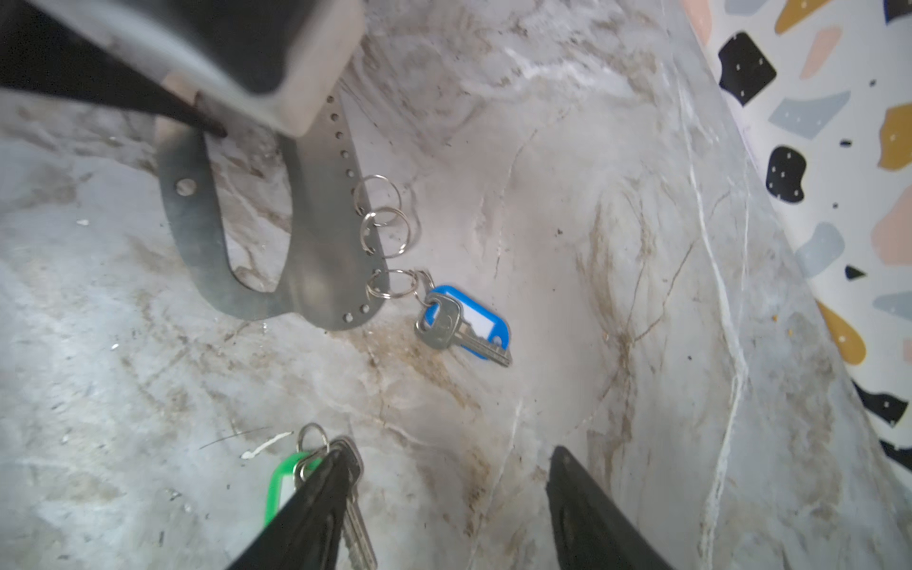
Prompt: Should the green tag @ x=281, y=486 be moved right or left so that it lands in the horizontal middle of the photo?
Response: Right

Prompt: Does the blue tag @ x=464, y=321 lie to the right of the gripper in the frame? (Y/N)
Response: Y

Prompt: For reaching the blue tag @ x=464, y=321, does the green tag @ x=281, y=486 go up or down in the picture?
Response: Up

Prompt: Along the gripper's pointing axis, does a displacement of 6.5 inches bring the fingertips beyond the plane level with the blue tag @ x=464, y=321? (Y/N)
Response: Y

